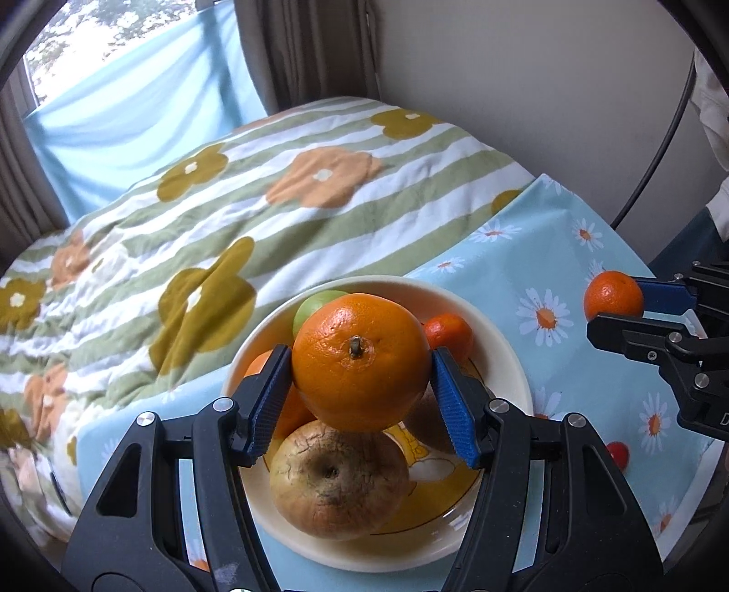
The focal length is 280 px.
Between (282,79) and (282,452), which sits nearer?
(282,452)

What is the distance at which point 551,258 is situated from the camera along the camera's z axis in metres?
0.247

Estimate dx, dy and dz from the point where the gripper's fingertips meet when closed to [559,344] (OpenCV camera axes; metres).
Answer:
(0.169, 0.022, 0.063)

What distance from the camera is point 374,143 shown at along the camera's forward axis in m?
0.736

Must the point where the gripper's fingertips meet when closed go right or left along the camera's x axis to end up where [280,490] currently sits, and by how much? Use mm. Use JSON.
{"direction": "left", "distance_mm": 38}

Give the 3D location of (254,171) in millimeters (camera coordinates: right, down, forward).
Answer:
(-299, -295, 696)

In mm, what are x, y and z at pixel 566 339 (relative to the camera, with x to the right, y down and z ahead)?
(178, 53, 196)

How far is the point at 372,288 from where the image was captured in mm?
205

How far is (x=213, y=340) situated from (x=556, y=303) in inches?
18.59

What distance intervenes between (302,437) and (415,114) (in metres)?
0.969

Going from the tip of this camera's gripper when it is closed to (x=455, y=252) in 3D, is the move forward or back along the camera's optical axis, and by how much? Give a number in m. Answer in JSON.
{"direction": "forward", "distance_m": 0.148}

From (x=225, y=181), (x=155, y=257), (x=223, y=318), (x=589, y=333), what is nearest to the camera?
(x=589, y=333)

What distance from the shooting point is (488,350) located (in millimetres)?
174

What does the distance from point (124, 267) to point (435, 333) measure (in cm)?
75.8

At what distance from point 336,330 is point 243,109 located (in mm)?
1408

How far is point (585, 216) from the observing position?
0.275 metres

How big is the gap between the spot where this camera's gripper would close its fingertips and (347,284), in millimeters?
80

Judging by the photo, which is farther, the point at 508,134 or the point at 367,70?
the point at 367,70

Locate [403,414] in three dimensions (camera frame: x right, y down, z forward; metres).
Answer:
(0.016, 0.054, 0.102)

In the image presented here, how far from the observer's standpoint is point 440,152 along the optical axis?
2.130 ft

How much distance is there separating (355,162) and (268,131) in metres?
0.387

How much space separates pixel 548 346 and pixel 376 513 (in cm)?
18.8

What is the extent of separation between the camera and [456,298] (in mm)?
189

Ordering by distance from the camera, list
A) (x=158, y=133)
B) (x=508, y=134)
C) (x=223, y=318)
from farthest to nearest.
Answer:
(x=158, y=133), (x=508, y=134), (x=223, y=318)

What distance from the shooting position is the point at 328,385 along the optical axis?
0.091 m

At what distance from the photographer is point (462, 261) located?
256 mm
